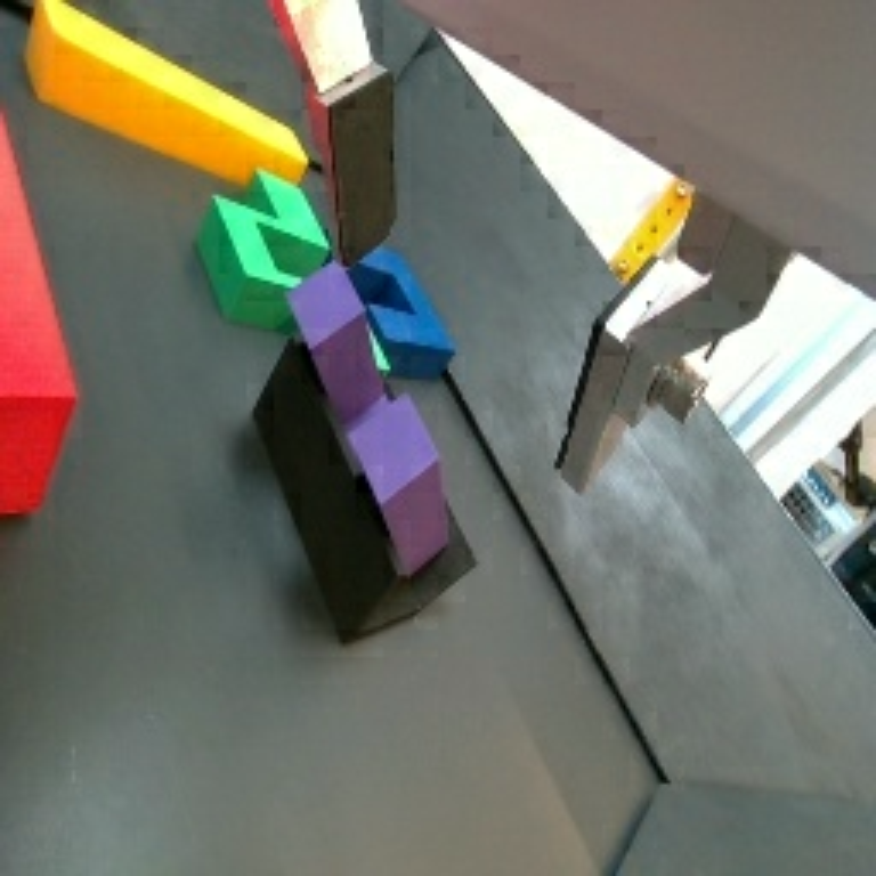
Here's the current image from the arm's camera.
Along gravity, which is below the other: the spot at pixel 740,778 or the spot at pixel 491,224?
the spot at pixel 740,778
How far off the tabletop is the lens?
about 20.2 cm
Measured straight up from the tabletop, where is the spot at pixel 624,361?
about 18.4 cm
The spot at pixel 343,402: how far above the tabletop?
about 4.5 cm
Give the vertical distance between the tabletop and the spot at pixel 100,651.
about 0.0 cm
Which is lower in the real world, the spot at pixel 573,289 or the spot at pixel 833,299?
the spot at pixel 573,289
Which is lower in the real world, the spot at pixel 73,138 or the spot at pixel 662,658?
the spot at pixel 73,138
